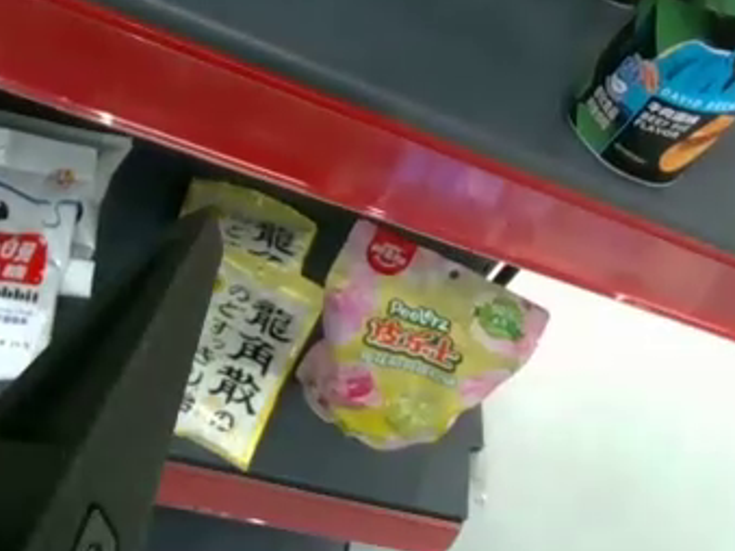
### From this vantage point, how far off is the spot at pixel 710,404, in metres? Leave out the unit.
1.545

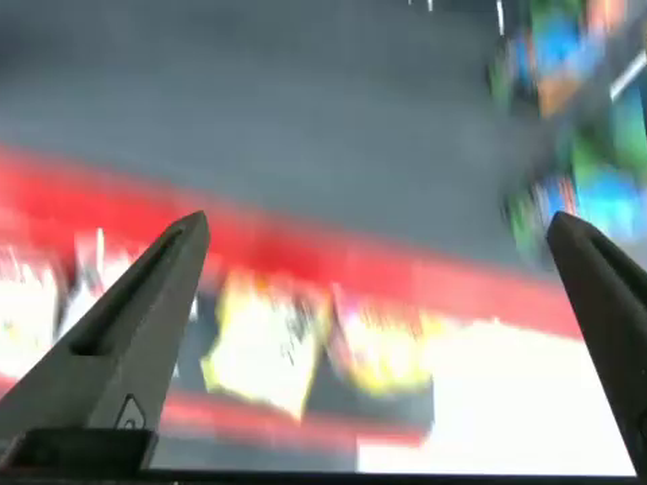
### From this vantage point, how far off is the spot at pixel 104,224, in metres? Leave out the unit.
0.235

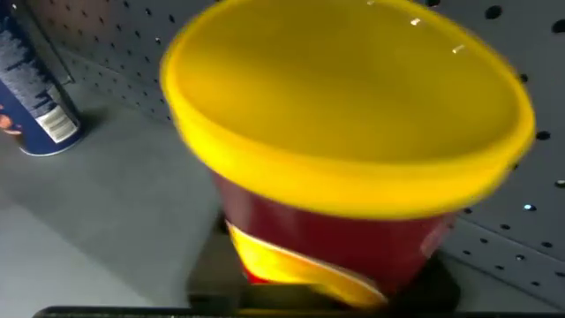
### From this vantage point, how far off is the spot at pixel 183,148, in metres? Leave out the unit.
0.326

